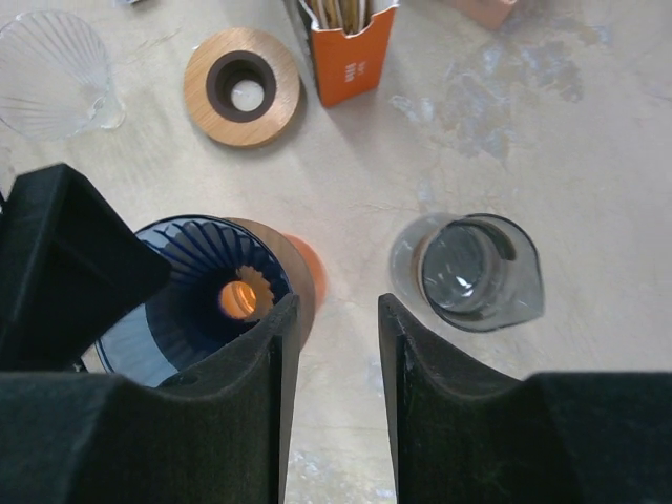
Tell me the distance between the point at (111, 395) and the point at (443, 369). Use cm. 6.1
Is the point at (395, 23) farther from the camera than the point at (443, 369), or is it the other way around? point at (395, 23)
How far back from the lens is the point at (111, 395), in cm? 3.4
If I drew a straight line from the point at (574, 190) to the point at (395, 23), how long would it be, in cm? 22.2
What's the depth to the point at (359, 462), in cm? 38.4
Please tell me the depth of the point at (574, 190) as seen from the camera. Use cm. 37.1
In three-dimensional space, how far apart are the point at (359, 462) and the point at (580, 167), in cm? 33.9
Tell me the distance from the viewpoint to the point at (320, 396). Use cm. 38.2
